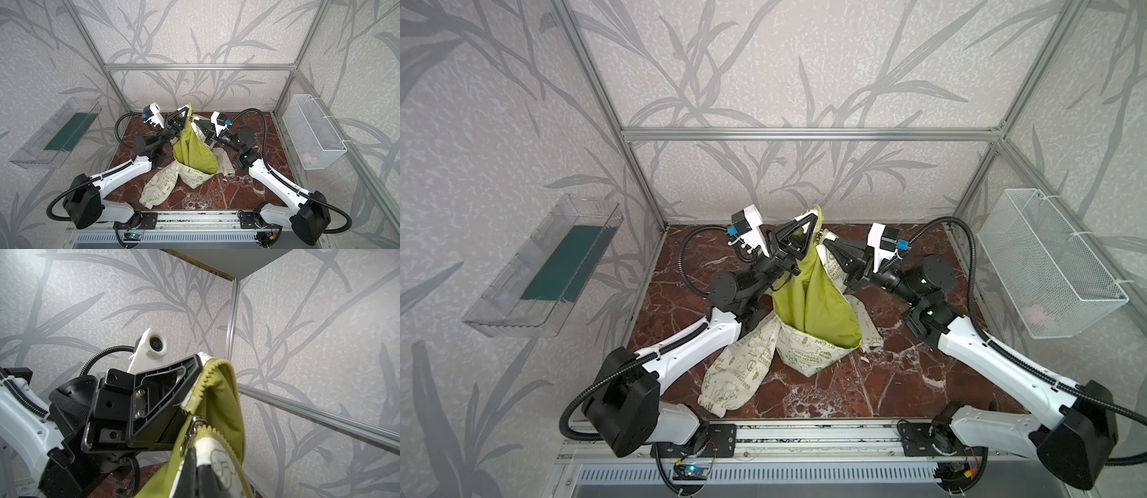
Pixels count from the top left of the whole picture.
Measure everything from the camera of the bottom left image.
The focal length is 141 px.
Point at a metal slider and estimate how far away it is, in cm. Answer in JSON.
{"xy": [190, 434], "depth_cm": 10.0}
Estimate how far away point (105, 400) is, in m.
0.12
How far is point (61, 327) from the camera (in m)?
0.52
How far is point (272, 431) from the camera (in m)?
0.60
